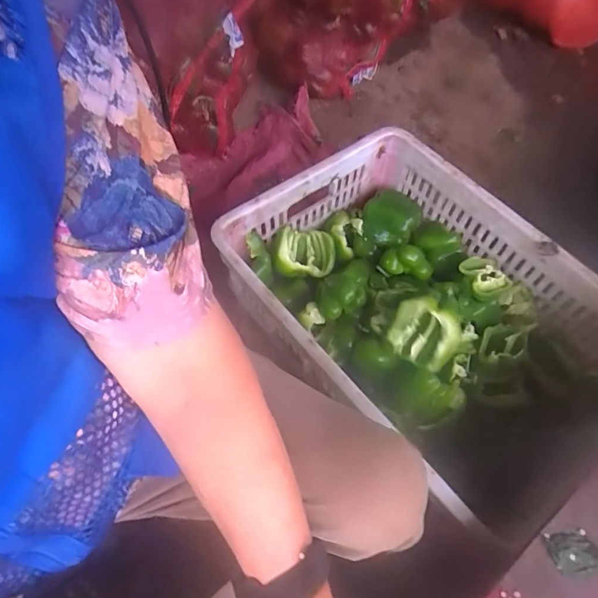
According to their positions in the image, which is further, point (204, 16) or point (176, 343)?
point (204, 16)

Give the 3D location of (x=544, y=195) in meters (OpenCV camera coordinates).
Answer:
(0.711, -0.300, 1.258)

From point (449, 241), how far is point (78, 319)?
23.01 inches

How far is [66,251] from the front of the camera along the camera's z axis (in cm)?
18.9

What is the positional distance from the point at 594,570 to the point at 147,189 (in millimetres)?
436

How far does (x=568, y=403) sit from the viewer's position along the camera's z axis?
22.40 inches

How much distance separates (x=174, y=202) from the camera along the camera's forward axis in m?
0.224

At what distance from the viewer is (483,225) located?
640 millimetres

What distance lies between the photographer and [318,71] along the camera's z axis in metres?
1.086

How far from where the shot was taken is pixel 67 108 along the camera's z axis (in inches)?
6.50

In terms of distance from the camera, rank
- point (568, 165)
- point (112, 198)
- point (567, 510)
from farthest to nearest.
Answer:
point (568, 165), point (567, 510), point (112, 198)

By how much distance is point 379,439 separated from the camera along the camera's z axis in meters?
0.321

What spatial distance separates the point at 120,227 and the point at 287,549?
21.5 cm

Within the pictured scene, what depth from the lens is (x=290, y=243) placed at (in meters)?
0.702

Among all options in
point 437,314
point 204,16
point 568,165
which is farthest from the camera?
point 568,165

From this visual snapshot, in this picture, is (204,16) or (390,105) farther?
(390,105)

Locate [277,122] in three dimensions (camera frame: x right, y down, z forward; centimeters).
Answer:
(-5.5, -45.3, 112.3)

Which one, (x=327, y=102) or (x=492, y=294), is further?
(x=327, y=102)

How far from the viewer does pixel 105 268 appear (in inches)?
7.81

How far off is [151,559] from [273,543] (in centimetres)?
49.6

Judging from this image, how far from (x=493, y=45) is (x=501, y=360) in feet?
3.726

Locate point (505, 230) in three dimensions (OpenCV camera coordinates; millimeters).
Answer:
(296, -98, 621)

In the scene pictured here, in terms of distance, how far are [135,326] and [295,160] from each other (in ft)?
3.001
